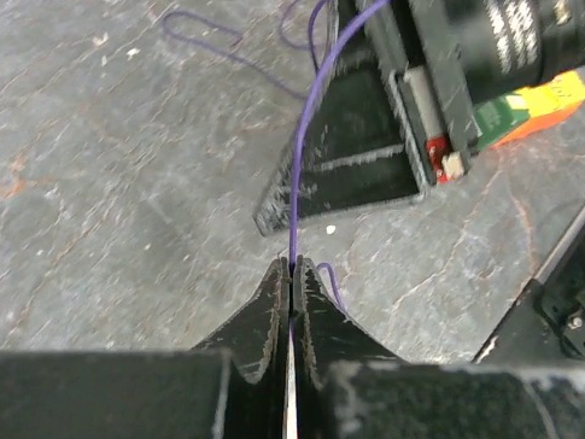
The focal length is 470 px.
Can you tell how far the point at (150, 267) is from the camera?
~307 mm

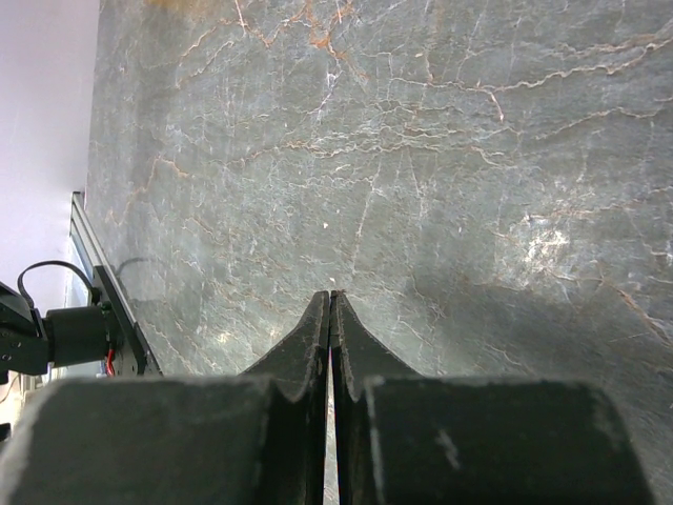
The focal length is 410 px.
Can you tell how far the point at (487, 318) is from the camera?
~136 mm

